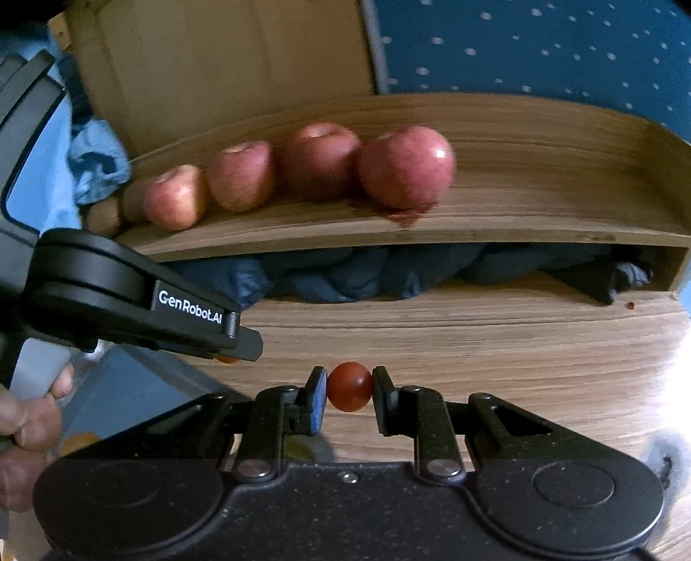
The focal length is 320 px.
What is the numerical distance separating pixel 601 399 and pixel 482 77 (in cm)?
27.2

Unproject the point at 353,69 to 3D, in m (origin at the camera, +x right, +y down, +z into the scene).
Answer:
(0.005, -0.200, 0.235)

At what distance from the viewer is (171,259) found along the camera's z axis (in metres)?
0.269

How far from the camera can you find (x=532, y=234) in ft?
0.653

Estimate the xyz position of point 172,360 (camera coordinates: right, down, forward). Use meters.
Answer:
(-0.146, 0.053, 0.239)

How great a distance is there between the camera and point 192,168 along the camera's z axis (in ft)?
0.863

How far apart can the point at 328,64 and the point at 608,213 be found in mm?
270

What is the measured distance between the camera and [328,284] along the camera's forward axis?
26.9 centimetres

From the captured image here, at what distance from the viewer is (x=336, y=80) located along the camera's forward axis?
245 mm

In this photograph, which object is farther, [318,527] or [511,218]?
[511,218]

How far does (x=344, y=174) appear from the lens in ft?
0.767

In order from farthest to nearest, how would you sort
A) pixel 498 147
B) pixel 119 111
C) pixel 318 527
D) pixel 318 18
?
pixel 119 111 > pixel 498 147 > pixel 318 18 > pixel 318 527

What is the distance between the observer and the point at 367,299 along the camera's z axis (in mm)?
270

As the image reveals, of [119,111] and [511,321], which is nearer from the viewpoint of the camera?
[511,321]

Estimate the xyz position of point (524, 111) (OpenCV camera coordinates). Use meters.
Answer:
(0.157, -0.165, 0.223)

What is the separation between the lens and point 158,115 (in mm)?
285

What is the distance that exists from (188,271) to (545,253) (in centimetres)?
31.2

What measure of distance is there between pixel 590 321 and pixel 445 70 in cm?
24.2

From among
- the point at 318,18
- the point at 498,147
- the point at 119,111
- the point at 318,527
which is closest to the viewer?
the point at 318,527

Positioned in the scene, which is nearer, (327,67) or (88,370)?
(327,67)

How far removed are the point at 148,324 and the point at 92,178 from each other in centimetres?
31.9

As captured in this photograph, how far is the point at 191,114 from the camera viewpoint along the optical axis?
0.937 feet

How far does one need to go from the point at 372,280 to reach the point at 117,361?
26.5 centimetres
